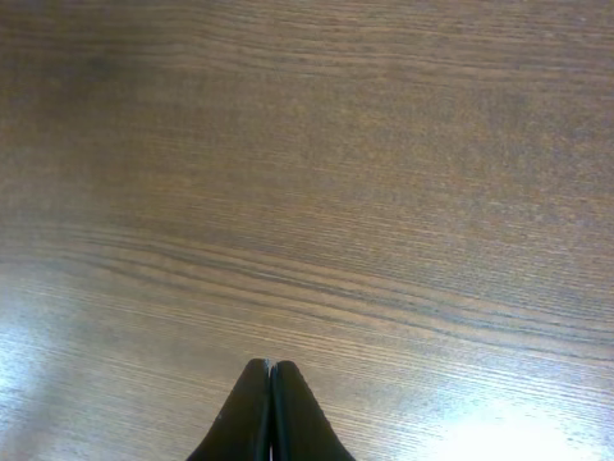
(1) Report the depth value at the surface at (495, 31). A rough figure will do. Tell me briefly.
Solution: Roughly 29cm.
(2) What's the distance from my viewpoint to the surface at (514, 19)? A rough figure will do. Tell me briefly.
Solution: 29cm.
(3) Camera distance of the surface at (260, 209)? A rough figure will do. Tell me briefly.
Solution: The camera is 30cm from the surface at (260, 209).
